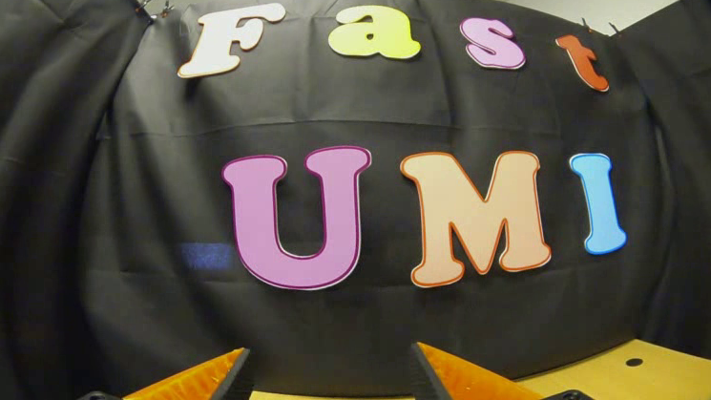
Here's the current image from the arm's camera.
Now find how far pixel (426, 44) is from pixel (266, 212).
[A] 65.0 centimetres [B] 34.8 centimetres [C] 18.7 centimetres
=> [A] 65.0 centimetres
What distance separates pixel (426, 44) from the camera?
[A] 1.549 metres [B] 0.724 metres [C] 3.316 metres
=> [B] 0.724 metres
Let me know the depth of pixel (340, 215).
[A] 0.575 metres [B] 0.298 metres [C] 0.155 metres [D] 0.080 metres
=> [A] 0.575 metres
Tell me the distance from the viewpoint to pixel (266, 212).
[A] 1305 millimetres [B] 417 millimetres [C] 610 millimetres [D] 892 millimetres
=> [C] 610 millimetres
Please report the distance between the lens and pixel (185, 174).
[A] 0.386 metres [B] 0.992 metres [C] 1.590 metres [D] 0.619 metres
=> [D] 0.619 metres
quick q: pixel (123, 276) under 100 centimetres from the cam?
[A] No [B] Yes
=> [B] Yes
